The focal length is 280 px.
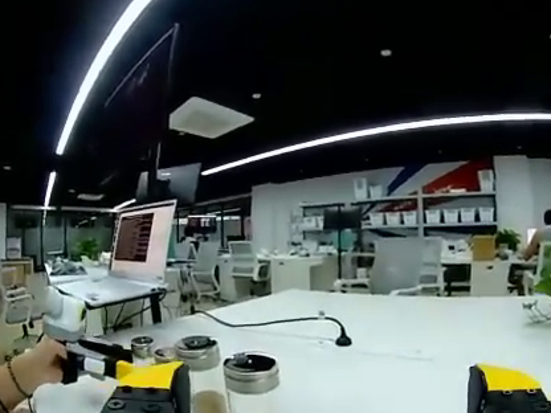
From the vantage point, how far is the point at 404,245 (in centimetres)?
185.2

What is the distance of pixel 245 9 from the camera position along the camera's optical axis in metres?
1.769

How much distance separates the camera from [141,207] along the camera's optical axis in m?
0.899

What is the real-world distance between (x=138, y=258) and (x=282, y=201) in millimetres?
5313

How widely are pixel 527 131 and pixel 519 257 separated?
2.918 metres

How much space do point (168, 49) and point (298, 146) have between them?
12.532ft

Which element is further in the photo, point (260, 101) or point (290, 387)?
point (260, 101)

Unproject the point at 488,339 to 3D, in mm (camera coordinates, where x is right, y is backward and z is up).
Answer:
(469, -440, -293)

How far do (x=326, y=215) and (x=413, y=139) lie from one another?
7.103 feet

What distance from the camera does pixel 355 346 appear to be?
0.547 metres

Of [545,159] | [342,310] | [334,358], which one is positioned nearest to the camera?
[334,358]

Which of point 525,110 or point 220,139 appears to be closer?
point 525,110

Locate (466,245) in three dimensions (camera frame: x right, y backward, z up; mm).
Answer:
(2297, -2794, -425)

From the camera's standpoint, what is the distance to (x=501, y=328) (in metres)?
0.478

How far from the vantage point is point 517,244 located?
223.7 centimetres

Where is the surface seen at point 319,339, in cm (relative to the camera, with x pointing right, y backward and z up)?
(9.8, -60.9, -31.7)

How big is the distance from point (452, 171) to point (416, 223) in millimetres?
1238

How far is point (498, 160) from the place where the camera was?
12.817ft

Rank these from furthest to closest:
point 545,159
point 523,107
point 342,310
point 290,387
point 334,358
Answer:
point 545,159
point 523,107
point 342,310
point 334,358
point 290,387

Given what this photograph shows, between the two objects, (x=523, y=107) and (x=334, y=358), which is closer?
(x=334, y=358)

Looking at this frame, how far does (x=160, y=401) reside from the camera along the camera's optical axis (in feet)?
0.243

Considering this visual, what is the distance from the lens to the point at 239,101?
322.2cm

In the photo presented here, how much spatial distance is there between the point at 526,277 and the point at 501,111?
7.271 ft
